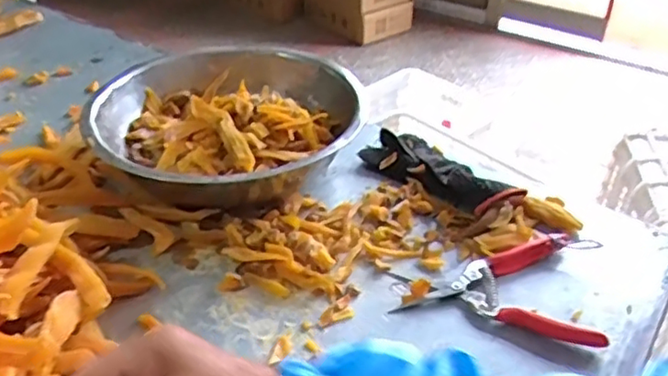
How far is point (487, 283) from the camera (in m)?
0.565
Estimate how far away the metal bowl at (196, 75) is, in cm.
69.6
